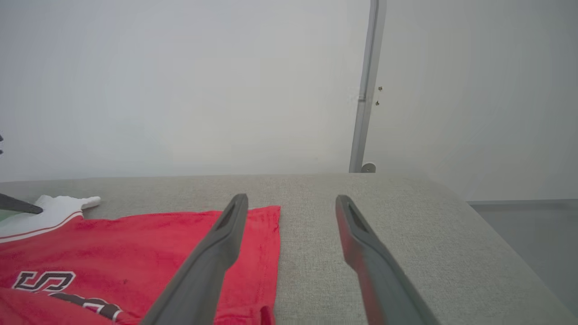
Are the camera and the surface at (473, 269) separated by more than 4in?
Yes.
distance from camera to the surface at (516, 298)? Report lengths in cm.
20.2cm.
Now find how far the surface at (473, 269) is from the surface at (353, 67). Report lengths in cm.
42.3cm.
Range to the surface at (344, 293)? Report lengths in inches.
8.5in.
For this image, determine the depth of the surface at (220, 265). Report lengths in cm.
7.5cm.
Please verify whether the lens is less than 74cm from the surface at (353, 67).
Yes.
